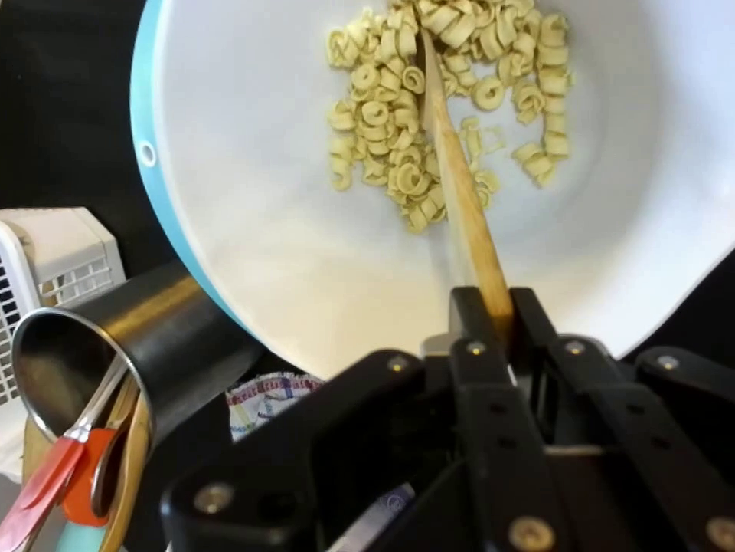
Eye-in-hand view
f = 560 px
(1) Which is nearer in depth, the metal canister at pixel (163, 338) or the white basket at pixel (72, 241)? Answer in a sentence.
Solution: The metal canister is nearer.
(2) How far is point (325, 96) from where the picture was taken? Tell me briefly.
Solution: Depth: 15.1 inches.
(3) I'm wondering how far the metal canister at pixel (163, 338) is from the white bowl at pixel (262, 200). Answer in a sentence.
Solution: I'd say 6.0 inches.
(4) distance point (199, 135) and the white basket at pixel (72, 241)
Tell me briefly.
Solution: Straight line: 11.9 inches.
